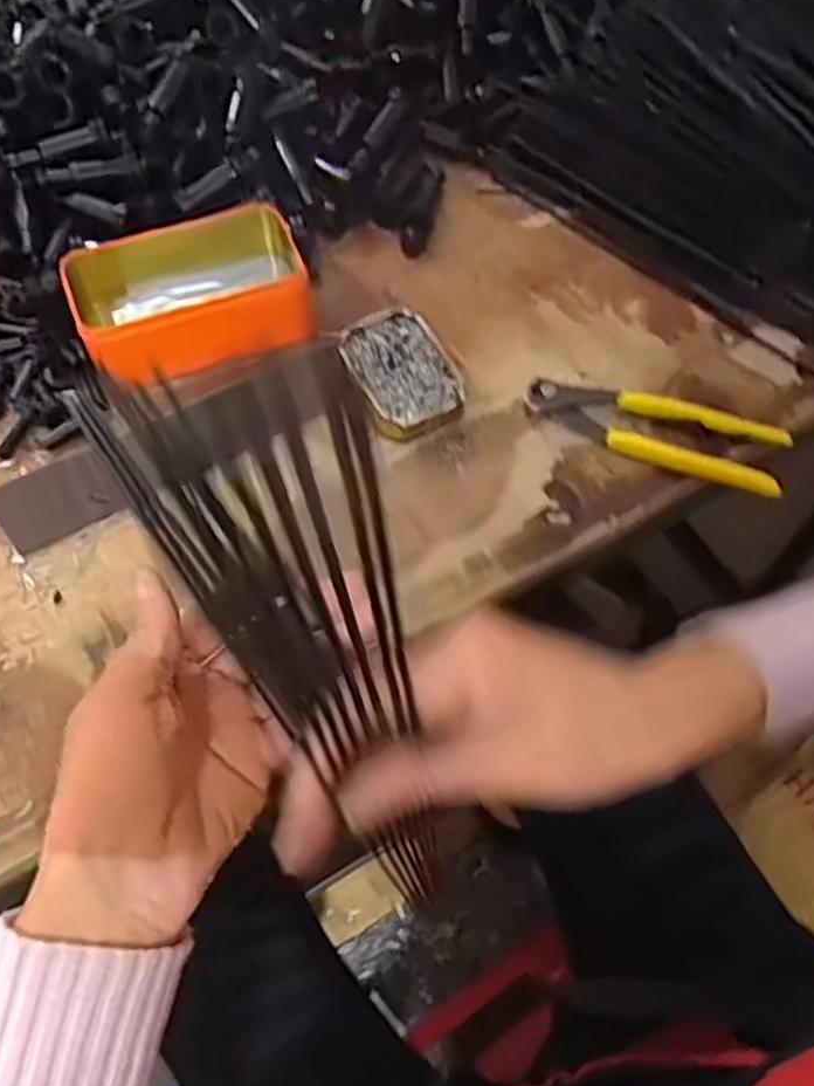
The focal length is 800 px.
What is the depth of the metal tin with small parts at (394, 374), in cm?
51.3
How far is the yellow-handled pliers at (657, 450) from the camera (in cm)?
50.8
